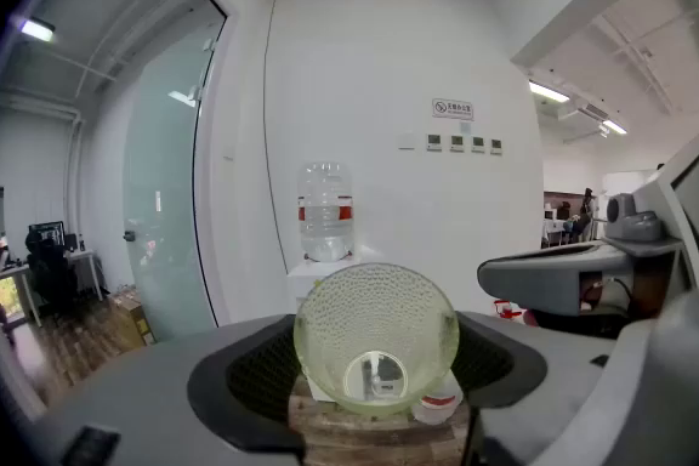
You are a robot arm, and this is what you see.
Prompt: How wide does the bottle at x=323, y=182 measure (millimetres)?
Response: Somewhere near 236 mm.

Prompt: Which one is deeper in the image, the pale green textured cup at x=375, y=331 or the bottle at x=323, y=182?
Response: The bottle is deeper.

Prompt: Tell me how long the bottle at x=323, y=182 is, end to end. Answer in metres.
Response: close to 0.444 m

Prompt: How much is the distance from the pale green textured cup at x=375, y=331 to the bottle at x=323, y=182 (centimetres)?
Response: My estimate is 72.6 cm.

